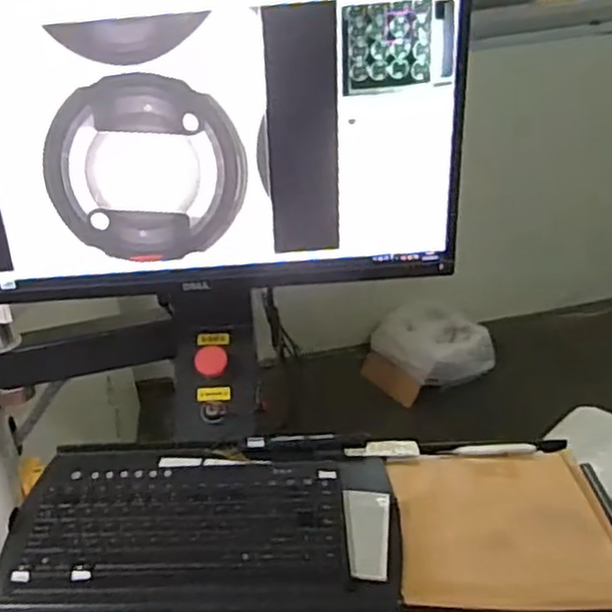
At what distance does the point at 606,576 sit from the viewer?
617mm

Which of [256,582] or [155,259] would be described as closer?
[256,582]

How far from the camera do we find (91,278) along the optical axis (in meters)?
0.748

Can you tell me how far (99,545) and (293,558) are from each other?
0.610 feet

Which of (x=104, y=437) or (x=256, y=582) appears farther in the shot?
(x=104, y=437)

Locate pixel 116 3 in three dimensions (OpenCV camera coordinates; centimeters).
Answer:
(-17.8, -27.9, 63.6)

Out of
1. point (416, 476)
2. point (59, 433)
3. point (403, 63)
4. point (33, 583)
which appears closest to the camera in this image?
point (33, 583)

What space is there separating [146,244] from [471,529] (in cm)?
43.5

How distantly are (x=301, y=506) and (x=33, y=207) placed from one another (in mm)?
409

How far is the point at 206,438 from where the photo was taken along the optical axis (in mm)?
792

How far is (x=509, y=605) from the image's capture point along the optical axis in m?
0.597

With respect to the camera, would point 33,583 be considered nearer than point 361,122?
Yes

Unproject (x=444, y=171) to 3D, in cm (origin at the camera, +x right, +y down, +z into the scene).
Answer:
(13.3, -13.3, 71.3)

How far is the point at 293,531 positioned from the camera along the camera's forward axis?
647 millimetres

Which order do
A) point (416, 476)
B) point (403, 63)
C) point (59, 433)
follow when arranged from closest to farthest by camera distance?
point (403, 63) → point (416, 476) → point (59, 433)

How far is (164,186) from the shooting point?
2.254ft

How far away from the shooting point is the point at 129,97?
26.07 inches

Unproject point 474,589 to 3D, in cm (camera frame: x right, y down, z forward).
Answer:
(14.4, 24.8, 60.9)

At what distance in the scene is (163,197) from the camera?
69.1 cm

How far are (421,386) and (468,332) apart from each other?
21.9 cm

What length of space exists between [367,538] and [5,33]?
58.0 cm

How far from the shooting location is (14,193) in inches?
26.87

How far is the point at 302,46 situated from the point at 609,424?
1.314 m
